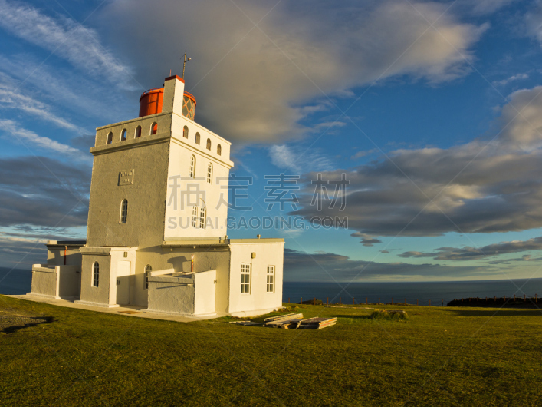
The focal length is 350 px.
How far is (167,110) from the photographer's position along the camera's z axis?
2096 cm

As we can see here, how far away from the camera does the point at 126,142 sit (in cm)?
2186

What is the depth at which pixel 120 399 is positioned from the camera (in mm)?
5369

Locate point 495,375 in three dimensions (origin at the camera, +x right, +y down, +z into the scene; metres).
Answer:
(4.28, 3.28, 6.93)

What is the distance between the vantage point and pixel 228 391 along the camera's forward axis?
5.86 meters

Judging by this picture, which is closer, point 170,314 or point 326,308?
point 170,314

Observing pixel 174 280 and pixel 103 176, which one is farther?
pixel 103 176

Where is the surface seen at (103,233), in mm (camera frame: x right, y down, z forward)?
(-10731, 1934, 22126)

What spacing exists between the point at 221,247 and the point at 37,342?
31.9 ft

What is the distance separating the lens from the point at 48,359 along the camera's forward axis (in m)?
7.20

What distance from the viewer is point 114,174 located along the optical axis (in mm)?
22309

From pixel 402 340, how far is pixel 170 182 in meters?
14.5

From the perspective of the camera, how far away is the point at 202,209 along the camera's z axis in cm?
2268

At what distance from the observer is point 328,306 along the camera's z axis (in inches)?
1041

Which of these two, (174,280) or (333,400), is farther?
(174,280)

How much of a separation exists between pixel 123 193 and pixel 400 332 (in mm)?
17238

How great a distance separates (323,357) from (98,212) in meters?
19.2

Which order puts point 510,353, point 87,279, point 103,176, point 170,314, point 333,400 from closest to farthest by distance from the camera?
point 333,400, point 510,353, point 170,314, point 87,279, point 103,176

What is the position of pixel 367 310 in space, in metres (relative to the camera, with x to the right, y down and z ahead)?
(6.22, 6.93, 23.15)

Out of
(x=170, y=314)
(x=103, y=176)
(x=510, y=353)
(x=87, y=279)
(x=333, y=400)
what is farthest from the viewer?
(x=103, y=176)

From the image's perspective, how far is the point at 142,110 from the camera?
2380cm

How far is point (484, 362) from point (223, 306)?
464 inches

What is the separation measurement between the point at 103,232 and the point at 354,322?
636 inches
